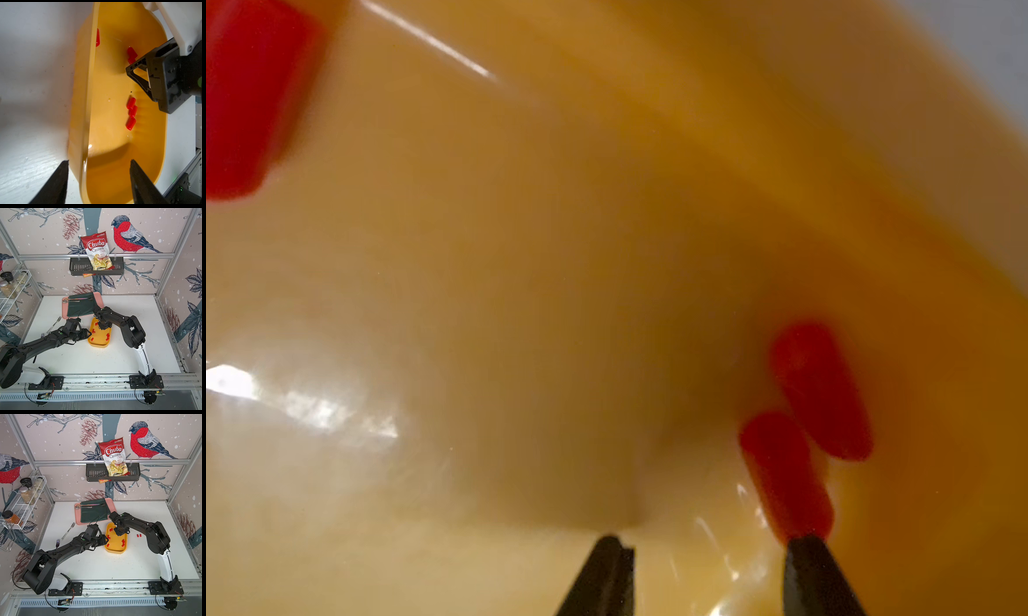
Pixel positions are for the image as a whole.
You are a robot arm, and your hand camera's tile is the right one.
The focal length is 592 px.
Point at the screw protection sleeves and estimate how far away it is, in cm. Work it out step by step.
Location: (786, 474)
Edge pixels: (756, 489), (816, 468)
Span in the image = sqrt((816 - 756)^2 + (489 - 468)^2) = 64 px
True span ≈ 1.1 cm
Distance from the camera = focal length * true span / span in the image = 592 * 1.1 / 64 = 10.2 cm
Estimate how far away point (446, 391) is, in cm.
8.7
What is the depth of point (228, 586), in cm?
8.7
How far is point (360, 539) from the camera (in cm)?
9.0
